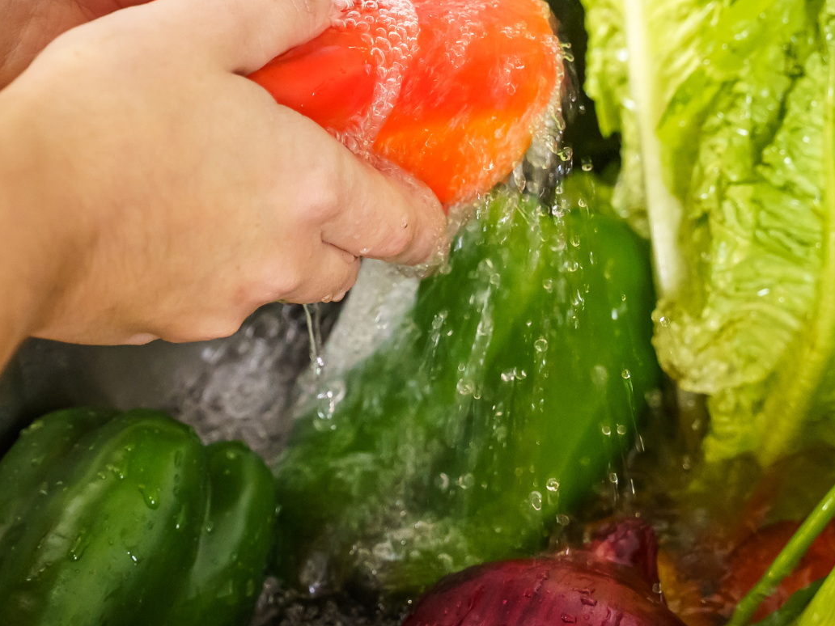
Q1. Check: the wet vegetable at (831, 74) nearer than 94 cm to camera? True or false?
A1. true

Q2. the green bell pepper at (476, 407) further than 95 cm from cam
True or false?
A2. false

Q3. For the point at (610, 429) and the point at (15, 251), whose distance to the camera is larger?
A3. the point at (610, 429)

